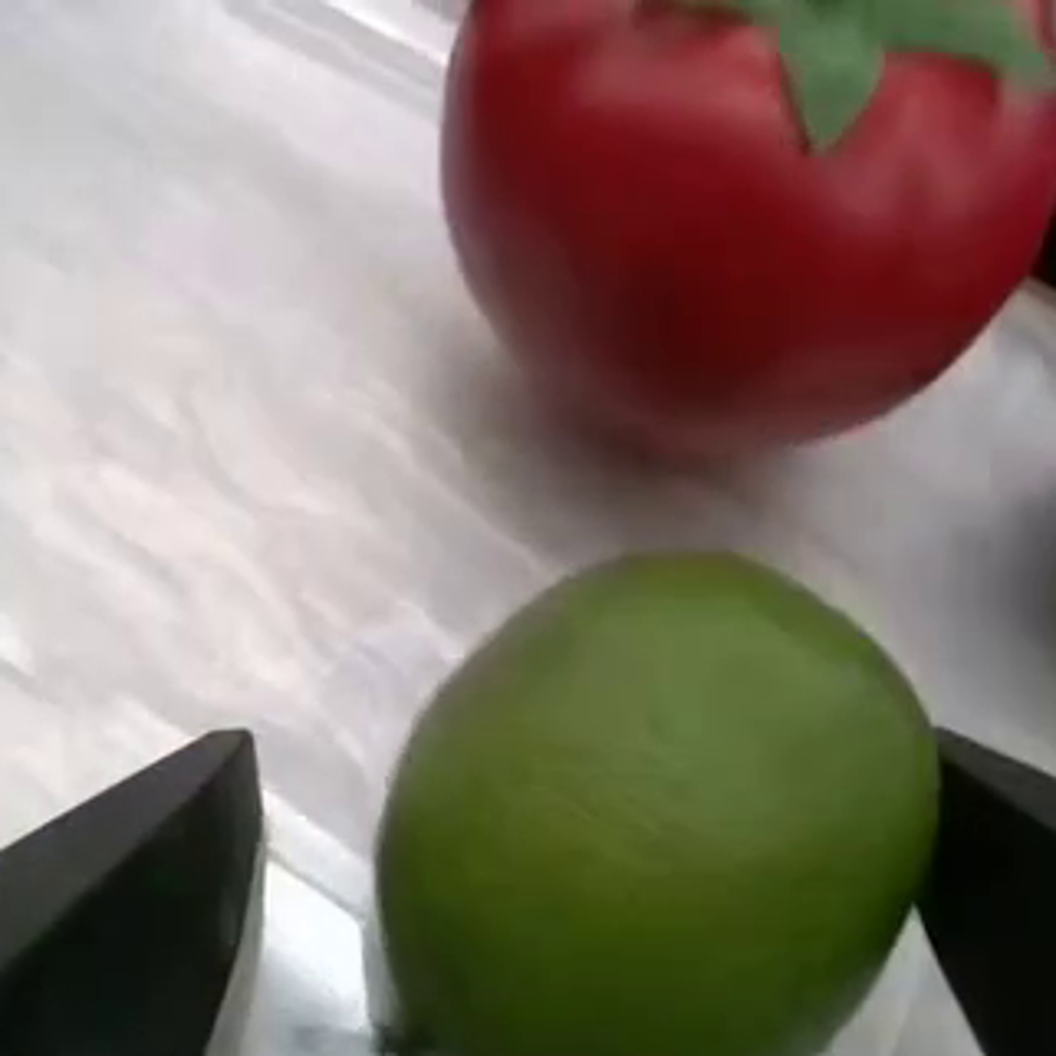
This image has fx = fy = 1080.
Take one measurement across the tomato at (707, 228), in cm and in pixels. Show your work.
Physical span ≈ 6.6 cm
Opposite edges: (452, 228), (1047, 228)
Span in pixels = 1047 - 452 = 595 px
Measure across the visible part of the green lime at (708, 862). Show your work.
Physical span ≈ 4.7 cm
Opposite edges: (410, 742), (895, 938)
Span in pixels = √((895 - 410)² + (938 - 742)²) = 523 px
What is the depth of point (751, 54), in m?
0.104
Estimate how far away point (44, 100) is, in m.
0.186
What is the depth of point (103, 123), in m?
0.186
